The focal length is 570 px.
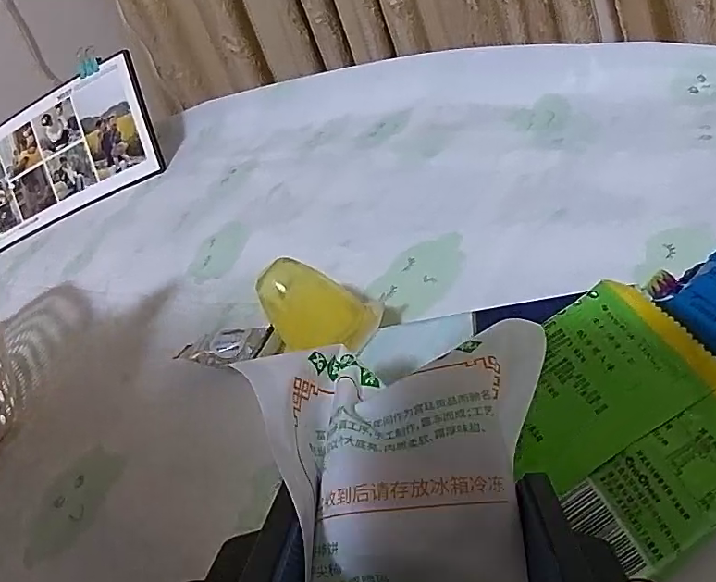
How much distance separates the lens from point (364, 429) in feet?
0.38

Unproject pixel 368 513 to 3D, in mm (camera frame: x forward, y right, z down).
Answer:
(101, 2, 41)

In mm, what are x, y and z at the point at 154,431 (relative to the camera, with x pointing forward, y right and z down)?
(243, -94, 62)

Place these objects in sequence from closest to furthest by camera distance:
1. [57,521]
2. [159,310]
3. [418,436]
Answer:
1. [418,436]
2. [57,521]
3. [159,310]

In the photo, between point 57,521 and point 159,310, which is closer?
point 57,521

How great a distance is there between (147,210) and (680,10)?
692mm

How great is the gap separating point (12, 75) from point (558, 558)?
1374 millimetres

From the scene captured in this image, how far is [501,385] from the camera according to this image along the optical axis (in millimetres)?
121

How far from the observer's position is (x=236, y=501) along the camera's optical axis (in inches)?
7.65

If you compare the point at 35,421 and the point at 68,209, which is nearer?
the point at 35,421

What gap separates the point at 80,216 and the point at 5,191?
139 mm

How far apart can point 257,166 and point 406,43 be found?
1.773 feet

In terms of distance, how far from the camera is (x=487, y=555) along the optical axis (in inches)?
3.70

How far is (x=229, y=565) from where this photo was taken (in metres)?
0.08

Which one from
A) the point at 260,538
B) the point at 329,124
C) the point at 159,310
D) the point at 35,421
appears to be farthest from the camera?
the point at 329,124

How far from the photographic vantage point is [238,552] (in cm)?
8.6

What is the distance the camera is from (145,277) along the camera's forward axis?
1.242 feet

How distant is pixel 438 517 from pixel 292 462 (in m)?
0.03

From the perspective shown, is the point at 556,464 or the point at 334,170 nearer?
the point at 556,464

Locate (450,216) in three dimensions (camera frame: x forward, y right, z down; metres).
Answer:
(0.300, 0.049, -0.040)

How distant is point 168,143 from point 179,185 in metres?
0.17

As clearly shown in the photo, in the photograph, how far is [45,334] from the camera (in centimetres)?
37.3

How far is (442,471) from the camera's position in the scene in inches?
4.14
